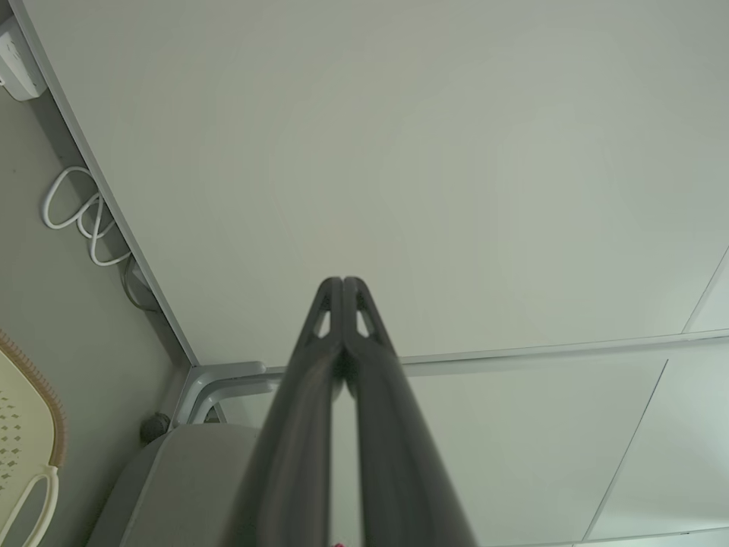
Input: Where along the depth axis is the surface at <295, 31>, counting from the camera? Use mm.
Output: Somewhere near 503 millimeters.
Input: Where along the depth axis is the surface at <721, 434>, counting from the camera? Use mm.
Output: Somewhere near 1084 millimeters.
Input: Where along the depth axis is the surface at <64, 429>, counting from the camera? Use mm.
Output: Somewhere near 408 millimeters.
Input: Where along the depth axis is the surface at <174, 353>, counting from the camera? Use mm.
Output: Somewhere near 936 millimeters.
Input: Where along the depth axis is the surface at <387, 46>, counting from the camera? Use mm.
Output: Somewhere near 520 millimeters.
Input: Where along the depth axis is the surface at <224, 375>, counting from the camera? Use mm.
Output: Somewhere near 919 millimeters.
